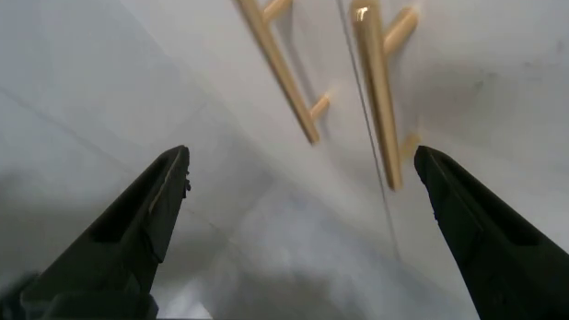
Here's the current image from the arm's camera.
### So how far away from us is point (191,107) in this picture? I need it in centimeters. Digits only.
58.1

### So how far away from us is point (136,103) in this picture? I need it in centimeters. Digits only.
51.7

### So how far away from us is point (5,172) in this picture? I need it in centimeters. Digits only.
44.5

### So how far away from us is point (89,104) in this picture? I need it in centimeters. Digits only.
47.2

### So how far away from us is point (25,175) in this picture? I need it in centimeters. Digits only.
46.2

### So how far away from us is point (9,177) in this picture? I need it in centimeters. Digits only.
45.1

